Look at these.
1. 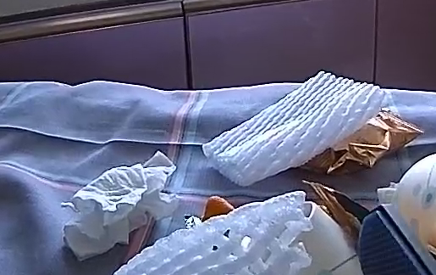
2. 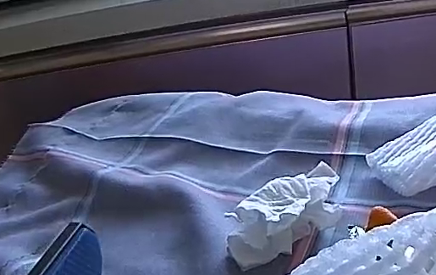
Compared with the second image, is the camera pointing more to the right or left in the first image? right
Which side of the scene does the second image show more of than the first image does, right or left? left
